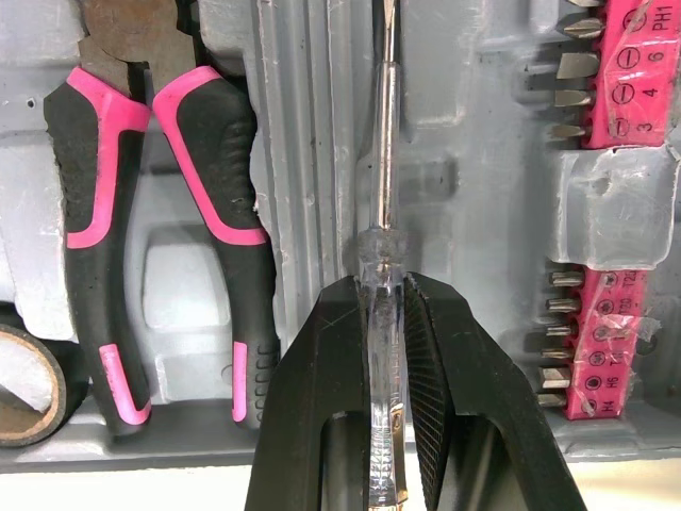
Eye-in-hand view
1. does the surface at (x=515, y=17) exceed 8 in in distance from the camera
nope
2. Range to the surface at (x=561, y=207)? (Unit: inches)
The camera is 4.3 in from the surface at (x=561, y=207).
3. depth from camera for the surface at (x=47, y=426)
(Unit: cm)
About 11.6 cm.
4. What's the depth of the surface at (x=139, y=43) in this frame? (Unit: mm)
95 mm from the camera.
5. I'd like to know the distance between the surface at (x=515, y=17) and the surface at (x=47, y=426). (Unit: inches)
Just about 6.5 in.
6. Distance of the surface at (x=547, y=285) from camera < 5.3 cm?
nope
